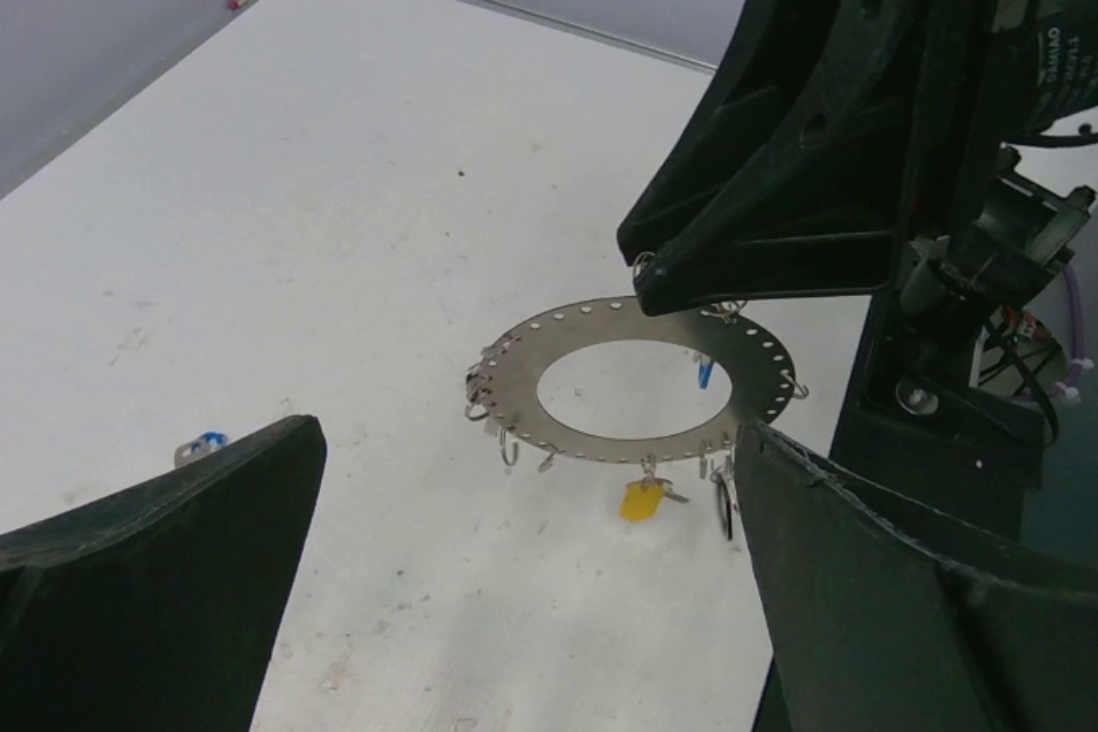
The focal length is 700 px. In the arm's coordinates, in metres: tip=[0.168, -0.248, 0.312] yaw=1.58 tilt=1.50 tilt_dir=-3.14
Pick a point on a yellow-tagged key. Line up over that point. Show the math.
Yellow-tagged key: pixel (641, 501)
Where the gripper would land: (525, 688)
Gap right in the image ≈ 0.067 m
Gap up in the image ≈ 0.096 m
Image right, in the arm's axes = (cos(yaw), sin(yaw)) = (cos(1.58), sin(1.58)) = (-0.009, 1.000)
Image up, in the arm's axes = (-sin(yaw), cos(yaw)) = (-1.000, -0.009)
Move = gap right * image right + gap up * image up = 0.067 * (-0.009, 1.000) + 0.096 * (-1.000, -0.009) = (-0.097, 0.066) m
Target = tip + move = (0.168, -0.248) + (-0.097, 0.066) = (0.071, -0.182) m
Length of the move = sqrt((-0.097)^2 + 0.066^2) = 0.117 m
Lined up before moving (within 0.02 m)? 0.117 >= 0.02, so no
